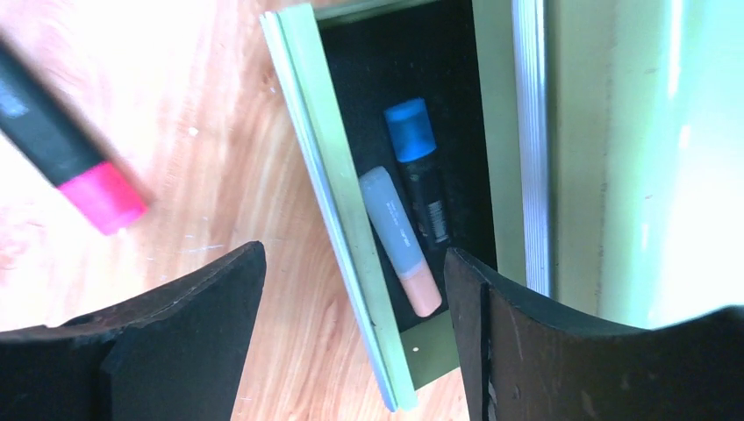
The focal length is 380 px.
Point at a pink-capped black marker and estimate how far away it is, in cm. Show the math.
Pixel: (42, 131)
Endpoints: (32, 162), (76, 124)
Apparent span = √((76 - 32)² + (162 - 124)²) = 58 px
True span ≈ 2.6 cm
Depth = focal length × true span / apparent span = 380 × 2.6 / 58 = 17.0 cm
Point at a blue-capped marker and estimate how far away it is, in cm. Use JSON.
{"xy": [406, 116], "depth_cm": 22.3}
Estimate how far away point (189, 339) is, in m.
0.090
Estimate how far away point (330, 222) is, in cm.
18.7
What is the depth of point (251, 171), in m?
0.233
